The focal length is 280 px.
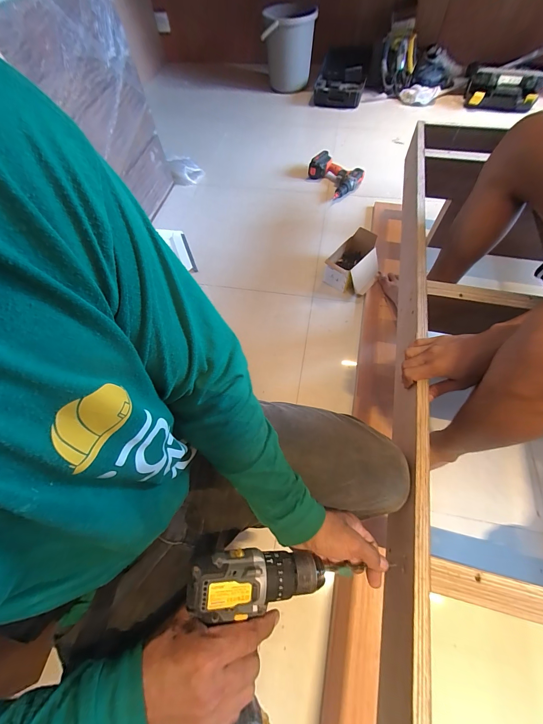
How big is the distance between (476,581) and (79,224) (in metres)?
0.54

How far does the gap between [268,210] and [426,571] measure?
1.30 m

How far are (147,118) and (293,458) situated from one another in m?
1.35

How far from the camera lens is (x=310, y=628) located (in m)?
0.56

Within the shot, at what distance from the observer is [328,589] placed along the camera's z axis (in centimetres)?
58.6

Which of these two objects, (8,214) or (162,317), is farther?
(162,317)

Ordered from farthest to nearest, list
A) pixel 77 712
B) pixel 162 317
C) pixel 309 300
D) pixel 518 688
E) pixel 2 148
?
pixel 309 300, pixel 518 688, pixel 77 712, pixel 162 317, pixel 2 148

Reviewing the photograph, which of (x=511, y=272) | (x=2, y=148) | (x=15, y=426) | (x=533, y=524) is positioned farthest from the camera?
(x=511, y=272)

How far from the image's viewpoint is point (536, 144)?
0.49 m

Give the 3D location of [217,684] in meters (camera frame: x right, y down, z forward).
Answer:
(-0.050, 0.301, 0.259)

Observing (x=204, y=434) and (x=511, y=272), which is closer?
(x=204, y=434)

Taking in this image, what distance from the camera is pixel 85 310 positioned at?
140 millimetres

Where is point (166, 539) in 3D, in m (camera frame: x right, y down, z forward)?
(-0.127, 0.215, 0.336)

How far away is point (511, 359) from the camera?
1.120 ft

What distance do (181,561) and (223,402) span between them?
0.23m

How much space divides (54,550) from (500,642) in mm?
779

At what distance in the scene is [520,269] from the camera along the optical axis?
1.08 metres

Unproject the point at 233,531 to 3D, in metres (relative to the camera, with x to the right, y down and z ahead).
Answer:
(-0.057, 0.254, 0.417)

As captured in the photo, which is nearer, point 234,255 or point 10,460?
point 10,460

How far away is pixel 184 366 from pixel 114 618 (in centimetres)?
32.2

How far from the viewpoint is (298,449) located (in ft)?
1.30

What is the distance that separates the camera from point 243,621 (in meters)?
0.30

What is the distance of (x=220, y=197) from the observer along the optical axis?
130.2 centimetres
